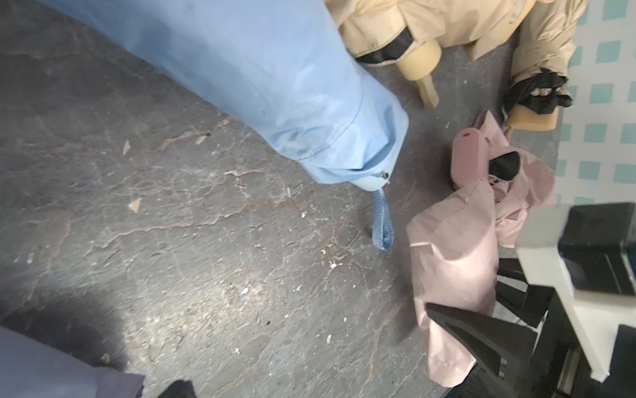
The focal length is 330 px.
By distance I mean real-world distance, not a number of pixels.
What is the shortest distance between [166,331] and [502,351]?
209 millimetres

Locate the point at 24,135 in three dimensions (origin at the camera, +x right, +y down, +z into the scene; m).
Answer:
(-0.108, -0.021, 0.126)

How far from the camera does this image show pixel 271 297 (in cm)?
20.8

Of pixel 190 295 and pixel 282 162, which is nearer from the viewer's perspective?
pixel 190 295

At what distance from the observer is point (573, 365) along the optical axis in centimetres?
19.7

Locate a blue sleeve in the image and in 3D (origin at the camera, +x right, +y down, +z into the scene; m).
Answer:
[181, 26], at (-0.047, -0.055, 0.118)

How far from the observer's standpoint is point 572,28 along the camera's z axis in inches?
14.17

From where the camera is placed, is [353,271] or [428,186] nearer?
[353,271]

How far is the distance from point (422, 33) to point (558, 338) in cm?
19.6

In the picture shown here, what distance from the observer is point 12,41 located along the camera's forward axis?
0.12m

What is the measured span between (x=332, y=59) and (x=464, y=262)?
0.519 ft

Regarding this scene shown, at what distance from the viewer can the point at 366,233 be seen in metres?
0.26

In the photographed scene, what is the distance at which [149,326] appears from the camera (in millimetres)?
162

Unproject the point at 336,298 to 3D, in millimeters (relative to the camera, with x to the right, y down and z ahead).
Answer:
(15, 71, 247)

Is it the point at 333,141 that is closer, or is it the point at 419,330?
the point at 333,141

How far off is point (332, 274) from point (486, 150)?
183 millimetres

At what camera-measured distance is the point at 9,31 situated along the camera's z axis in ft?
0.40

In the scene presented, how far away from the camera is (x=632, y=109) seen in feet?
1.69
